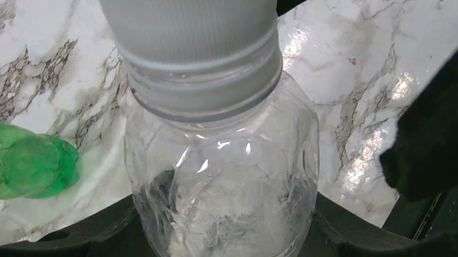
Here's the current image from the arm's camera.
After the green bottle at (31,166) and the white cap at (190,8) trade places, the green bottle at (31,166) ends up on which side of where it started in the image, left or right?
right

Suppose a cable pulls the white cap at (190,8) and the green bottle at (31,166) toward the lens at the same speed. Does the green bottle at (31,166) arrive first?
no

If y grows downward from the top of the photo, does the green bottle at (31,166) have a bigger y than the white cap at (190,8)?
yes

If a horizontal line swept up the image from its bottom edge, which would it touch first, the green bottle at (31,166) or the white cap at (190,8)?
the green bottle

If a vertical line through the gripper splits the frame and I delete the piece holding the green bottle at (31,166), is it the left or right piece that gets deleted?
left

